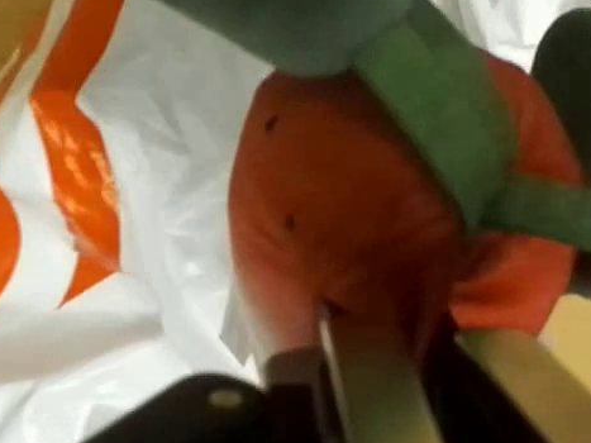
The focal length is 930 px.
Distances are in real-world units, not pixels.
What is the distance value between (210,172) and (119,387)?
0.401 ft

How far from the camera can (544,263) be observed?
0.14 m

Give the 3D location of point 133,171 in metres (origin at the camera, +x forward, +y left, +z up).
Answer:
(0.275, 0.049, 0.015)

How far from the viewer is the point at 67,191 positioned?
300 millimetres

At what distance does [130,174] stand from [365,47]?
15.1 centimetres

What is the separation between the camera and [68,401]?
348 mm

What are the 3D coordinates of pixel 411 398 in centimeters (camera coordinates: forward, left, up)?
(11.5, -1.4, -2.1)

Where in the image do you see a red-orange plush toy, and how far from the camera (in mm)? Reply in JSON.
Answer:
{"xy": [344, 177], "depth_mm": 138}

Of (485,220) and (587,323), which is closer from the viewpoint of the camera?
(485,220)

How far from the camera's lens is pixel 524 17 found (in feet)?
1.37

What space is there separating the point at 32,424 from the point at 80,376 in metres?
0.03

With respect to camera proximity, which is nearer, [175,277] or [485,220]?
[485,220]

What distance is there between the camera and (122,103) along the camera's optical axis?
27.0 cm

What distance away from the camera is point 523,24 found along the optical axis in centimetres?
42.0

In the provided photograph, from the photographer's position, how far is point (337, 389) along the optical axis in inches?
4.58

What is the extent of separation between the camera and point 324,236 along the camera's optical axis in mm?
138
